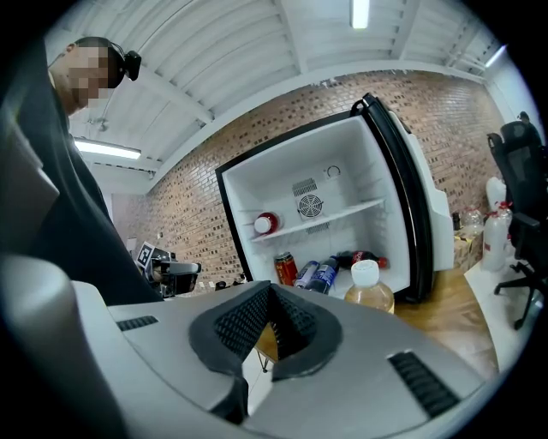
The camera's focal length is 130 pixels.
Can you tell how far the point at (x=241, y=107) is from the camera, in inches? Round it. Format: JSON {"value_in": 63}
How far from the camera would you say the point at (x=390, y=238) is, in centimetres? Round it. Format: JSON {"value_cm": 30}
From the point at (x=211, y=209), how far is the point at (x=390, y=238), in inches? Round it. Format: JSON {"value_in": 78}
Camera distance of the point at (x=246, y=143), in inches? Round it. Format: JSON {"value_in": 62}
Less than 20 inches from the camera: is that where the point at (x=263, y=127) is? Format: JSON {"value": false}
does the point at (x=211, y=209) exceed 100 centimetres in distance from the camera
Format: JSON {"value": true}
